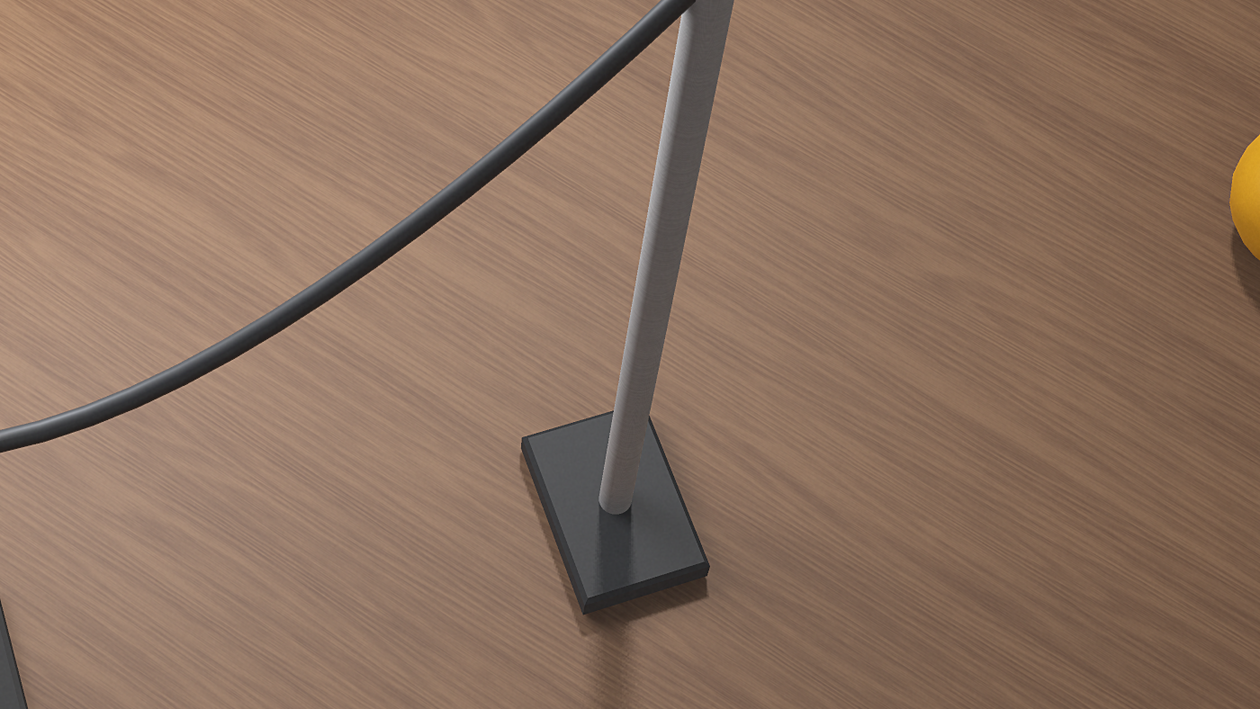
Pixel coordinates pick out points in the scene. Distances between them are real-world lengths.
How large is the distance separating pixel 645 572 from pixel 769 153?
22.6 cm

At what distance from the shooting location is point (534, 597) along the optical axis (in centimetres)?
92.9

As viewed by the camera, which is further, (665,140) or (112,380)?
(112,380)

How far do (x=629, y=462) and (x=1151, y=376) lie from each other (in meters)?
0.263

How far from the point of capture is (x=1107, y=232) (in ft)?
3.394

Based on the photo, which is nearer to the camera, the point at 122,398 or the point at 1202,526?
the point at 122,398

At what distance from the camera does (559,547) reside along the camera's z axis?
3.065 feet

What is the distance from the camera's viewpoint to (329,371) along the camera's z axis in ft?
3.180

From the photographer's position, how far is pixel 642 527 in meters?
0.931

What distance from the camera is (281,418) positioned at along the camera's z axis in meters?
0.957

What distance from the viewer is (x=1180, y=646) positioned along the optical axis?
0.942 m

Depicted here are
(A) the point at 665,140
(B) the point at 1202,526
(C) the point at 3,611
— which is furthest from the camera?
(B) the point at 1202,526

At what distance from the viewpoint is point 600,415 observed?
955mm

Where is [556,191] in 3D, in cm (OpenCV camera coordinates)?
(-3.4, -7.5, 102.1)

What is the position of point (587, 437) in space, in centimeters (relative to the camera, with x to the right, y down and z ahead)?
(-1.8, 3.5, 94.8)

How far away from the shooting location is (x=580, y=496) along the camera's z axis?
3.068ft

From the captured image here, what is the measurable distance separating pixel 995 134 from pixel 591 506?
28.0 cm

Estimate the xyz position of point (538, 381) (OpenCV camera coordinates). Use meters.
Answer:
(-0.040, 0.012, 0.975)

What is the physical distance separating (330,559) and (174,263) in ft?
0.521

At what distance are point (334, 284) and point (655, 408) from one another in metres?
0.307

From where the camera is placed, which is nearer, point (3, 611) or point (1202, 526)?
point (3, 611)

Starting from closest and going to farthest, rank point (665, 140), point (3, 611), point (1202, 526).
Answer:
point (665, 140)
point (3, 611)
point (1202, 526)

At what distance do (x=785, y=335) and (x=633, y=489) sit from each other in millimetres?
122
